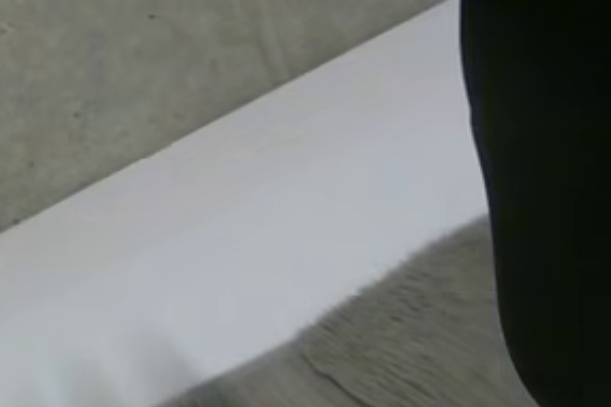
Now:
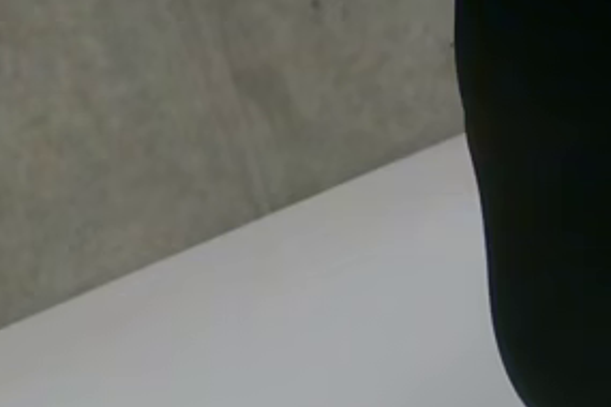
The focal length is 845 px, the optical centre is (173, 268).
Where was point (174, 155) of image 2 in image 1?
[180, 18]
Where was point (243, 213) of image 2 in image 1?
[262, 81]
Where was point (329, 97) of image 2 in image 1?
out of view
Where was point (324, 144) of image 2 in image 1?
out of view
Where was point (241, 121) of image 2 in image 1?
out of view
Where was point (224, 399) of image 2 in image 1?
[295, 296]
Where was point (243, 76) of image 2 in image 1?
out of view
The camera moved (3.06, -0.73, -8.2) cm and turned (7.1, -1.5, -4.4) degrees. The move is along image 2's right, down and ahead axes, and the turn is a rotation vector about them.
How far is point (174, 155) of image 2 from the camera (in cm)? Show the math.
In image 1: (180, 18)
Lens distortion: small
Without the rotation = (180, 18) rotated by (-7.1, 1.5, 4.4) degrees = (216, 130)
Parallax in x = 216 - 174 = 42 px
Pixels from centre = 216 - 173 = 43 px
Depth = (focal length · move right - pixels from centre · move ahead) / parallax = (845 · 3.06 - 43 · (-8.2)) / 42 = (2585.7 - (-352.6)) / 42 = 2938.3 / 42 = 70.0 cm
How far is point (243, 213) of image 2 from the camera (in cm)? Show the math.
In image 1: (262, 81)
Lens distortion: small
Without the rotation = (262, 81) rotated by (-7.1, 1.5, 4.4) degrees = (292, 196)
Parallax in x = 292 - 243 = 49 px
Pixels from centre = 292 - 173 = 119 px
Depth = (focal length · move right - pixels from centre · move ahead) / parallax = (845 · 3.06 - 119 · (-8.2)) / 49 = (2585.7 - (-975.8)) / 49 = 3561.5 / 49 = 72.7 cm
